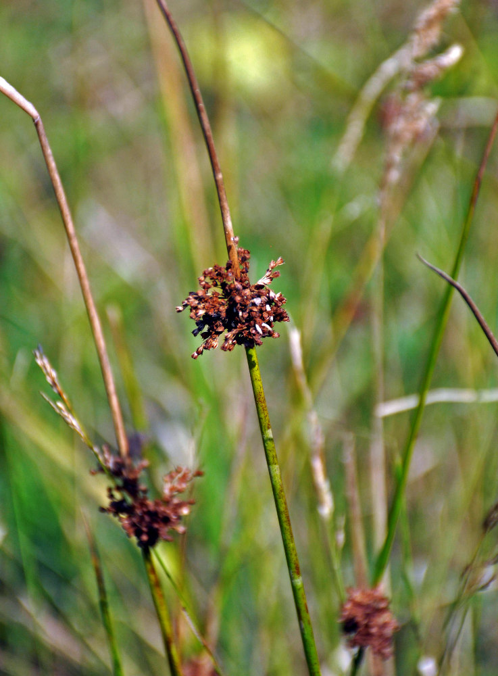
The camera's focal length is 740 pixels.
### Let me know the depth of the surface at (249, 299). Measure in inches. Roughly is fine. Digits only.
6

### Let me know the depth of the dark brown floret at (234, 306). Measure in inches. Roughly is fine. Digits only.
6

